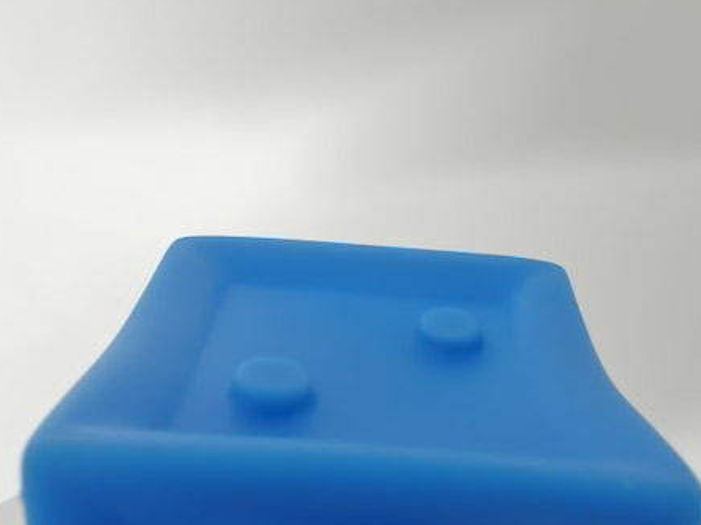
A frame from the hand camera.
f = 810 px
Could you check which is nearer to the camera, point (244, 469) or point (220, 37)?
point (244, 469)
Estimate the camera's range to point (327, 100).
23 centimeters
What depth would a depth sensor at the camera report for point (474, 247)?
24 centimeters
How far away from the viewer does point (487, 116) sit?
23 centimeters
How far from the camera would you say point (172, 156) is?
24 centimeters
Can you tell how far point (196, 210) is from the camera?
24 centimeters
